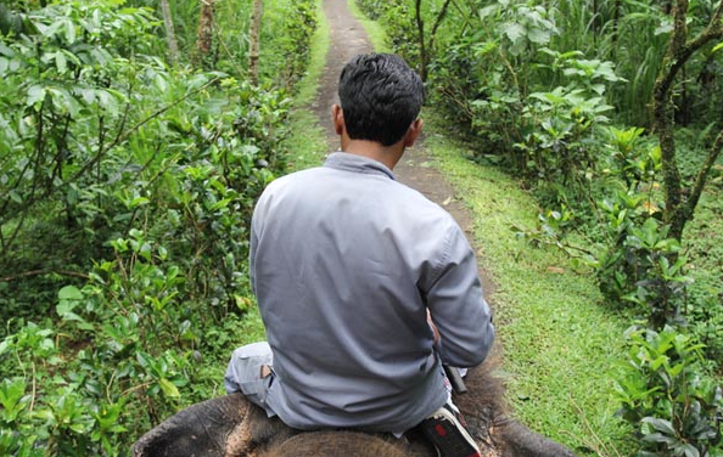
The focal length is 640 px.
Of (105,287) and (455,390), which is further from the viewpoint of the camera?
(105,287)

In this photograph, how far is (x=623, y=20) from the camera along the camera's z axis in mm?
5720

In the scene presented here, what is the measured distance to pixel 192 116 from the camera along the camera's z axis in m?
4.85

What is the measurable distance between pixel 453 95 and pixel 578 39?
1.26 m

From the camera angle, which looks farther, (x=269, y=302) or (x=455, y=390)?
(x=455, y=390)

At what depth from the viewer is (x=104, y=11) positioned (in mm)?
3031

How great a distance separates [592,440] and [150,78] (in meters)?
2.82

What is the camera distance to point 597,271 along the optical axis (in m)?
3.70

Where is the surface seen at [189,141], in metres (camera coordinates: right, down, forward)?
(-1.05, -0.53, 3.89)

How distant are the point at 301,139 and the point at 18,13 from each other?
384cm

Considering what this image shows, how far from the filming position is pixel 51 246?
414cm

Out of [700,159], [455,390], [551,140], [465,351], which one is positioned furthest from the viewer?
[700,159]

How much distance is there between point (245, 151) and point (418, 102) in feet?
7.95

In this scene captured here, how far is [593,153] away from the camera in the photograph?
4539 millimetres

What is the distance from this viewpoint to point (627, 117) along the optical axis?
225 inches

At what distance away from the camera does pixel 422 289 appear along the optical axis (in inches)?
61.1

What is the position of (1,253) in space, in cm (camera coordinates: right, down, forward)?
(-211, 15, 369)

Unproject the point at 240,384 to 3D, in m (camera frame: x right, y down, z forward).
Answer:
(-0.39, 0.50, 2.05)

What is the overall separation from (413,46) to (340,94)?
6.83 metres

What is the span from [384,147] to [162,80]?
210 centimetres

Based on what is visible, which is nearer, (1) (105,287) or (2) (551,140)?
(1) (105,287)

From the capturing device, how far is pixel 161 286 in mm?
2768

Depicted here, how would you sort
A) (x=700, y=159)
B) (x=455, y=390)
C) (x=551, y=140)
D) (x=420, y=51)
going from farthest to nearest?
(x=420, y=51) → (x=700, y=159) → (x=551, y=140) → (x=455, y=390)
